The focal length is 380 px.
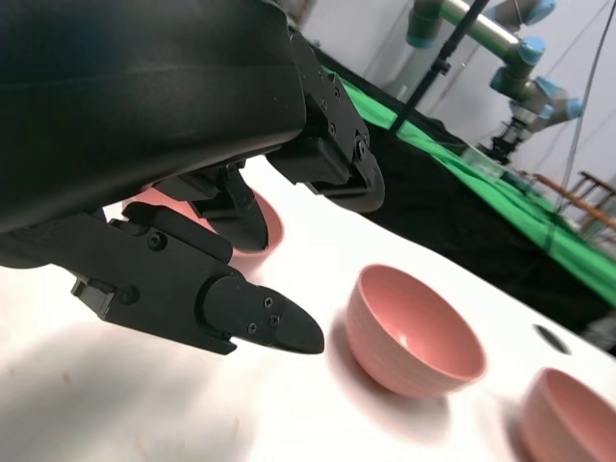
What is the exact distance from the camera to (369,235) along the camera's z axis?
0.569m

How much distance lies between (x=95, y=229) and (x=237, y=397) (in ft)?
0.575

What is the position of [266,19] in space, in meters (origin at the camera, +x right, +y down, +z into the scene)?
(-0.010, -0.044, 0.079)

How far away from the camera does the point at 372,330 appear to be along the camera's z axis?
0.266 m

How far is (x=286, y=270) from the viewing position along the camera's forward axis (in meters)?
0.368

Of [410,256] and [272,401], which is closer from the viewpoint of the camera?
[272,401]

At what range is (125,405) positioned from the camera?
188mm

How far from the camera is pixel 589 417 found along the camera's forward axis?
1.178ft

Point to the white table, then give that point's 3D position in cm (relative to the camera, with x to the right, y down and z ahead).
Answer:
[115,403], at (-9.7, 8.5, 18.6)

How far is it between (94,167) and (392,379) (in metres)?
0.250

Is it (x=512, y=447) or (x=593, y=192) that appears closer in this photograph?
(x=512, y=447)

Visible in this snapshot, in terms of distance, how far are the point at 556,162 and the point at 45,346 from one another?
259.5 centimetres

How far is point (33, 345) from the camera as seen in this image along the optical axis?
0.618 ft

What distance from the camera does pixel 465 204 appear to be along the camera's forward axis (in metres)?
0.964

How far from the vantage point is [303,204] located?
529 mm

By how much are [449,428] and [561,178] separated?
7.913 feet

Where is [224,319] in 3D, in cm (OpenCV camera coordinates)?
(-2.5, 2.5, 10.7)

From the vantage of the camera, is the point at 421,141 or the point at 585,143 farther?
the point at 585,143
